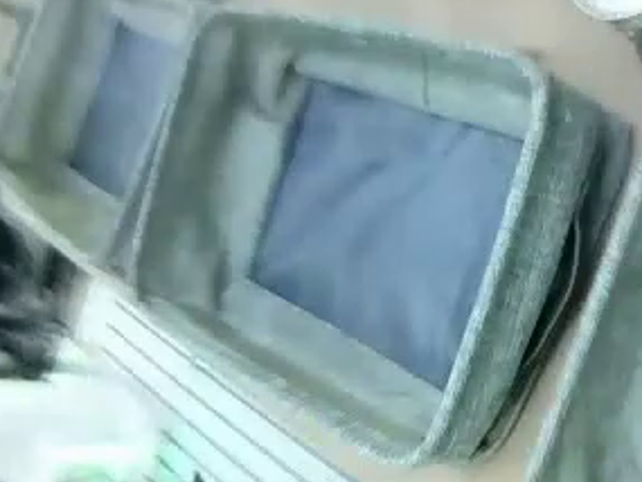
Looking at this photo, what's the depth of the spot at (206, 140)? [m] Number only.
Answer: 0.596
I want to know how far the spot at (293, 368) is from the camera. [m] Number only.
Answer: 0.557
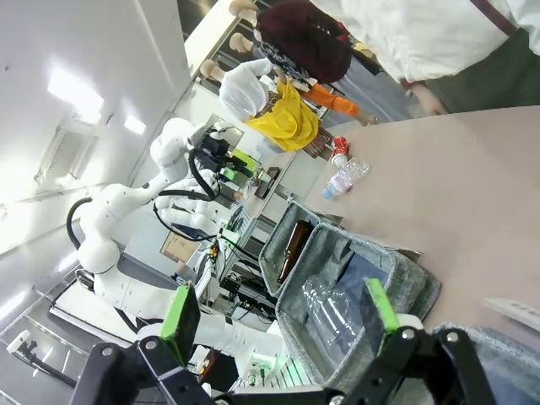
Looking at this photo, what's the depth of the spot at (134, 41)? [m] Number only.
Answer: 2.577
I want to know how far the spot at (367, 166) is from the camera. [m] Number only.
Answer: 0.794
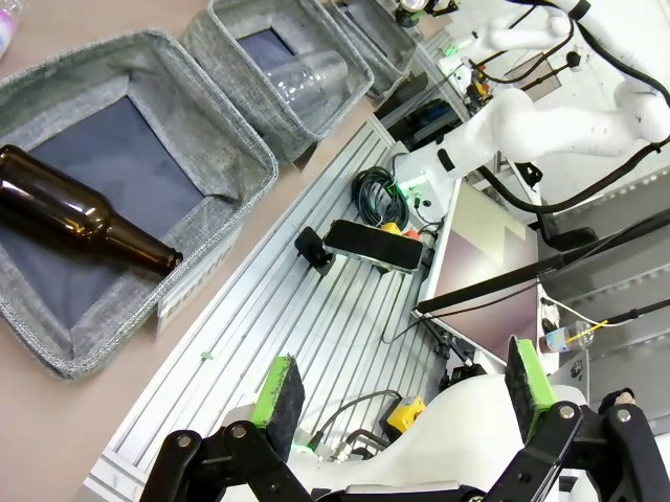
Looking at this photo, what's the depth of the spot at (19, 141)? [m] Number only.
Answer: 0.253
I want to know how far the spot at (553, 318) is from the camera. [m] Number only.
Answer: 1.200
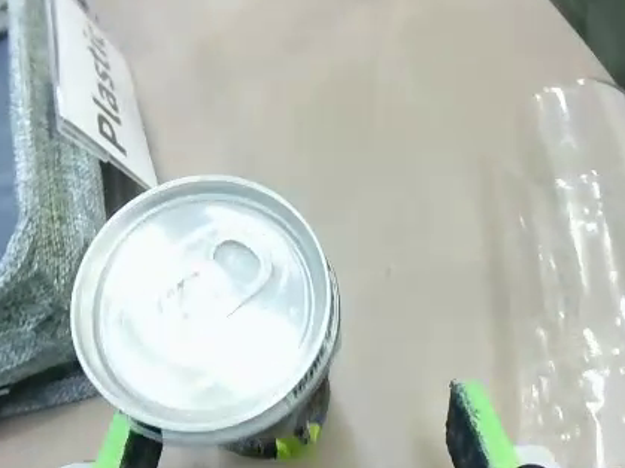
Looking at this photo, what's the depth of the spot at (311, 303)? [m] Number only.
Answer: 0.105
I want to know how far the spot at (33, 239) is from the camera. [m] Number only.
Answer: 0.144
